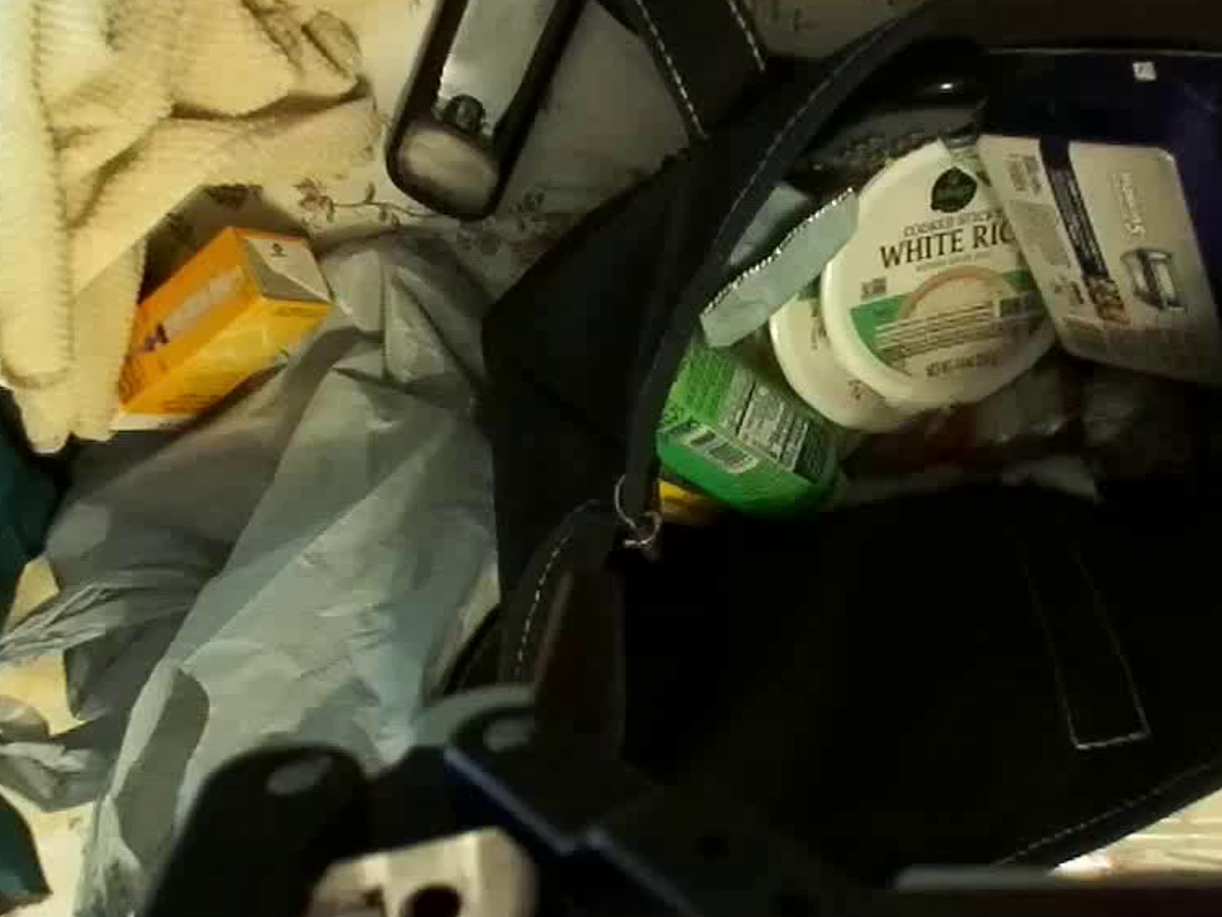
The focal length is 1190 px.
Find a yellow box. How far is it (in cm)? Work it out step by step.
Position in the image: (236, 308)
Edges: (120, 410), (309, 245)
Size in pixels = sqrt((309 - 120)^2 + (410 - 245)^2) = 251 px
Real size ≈ 12.8 cm
Distance = focal length * real size / size in pixels = 1190 * 12.8 / 251 = 60.7 cm
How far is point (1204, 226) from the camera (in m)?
0.448
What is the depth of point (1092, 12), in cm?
40.8
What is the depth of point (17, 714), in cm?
54.3
